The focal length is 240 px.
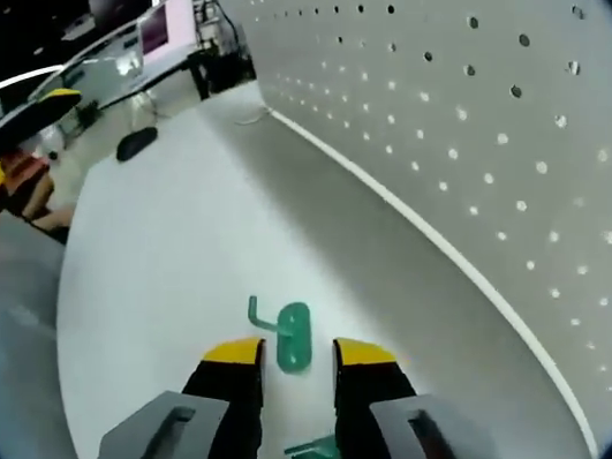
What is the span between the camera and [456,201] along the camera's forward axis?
13.4 centimetres

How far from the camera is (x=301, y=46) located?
0.598ft

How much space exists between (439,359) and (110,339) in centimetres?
25.5

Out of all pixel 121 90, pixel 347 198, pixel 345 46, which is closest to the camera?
pixel 345 46

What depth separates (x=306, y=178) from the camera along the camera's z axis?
236 mm

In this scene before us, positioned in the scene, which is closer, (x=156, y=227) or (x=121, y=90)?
(x=156, y=227)

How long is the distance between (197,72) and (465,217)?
87.2 centimetres

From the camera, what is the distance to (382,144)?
0.572 feet

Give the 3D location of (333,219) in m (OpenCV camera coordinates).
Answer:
(0.023, -0.008, 0.199)

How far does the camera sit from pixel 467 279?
146 millimetres

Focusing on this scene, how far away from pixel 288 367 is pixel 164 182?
0.271 m

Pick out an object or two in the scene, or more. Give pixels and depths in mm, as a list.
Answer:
- green hook assembly (284, 336): 136 mm

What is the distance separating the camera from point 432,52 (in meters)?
0.090

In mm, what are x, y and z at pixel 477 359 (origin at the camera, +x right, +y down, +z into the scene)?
(110, 83, 111)

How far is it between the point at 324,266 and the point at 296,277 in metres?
0.021

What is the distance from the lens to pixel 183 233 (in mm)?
213

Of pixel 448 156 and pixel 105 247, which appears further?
pixel 105 247

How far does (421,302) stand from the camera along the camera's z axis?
14.4 centimetres
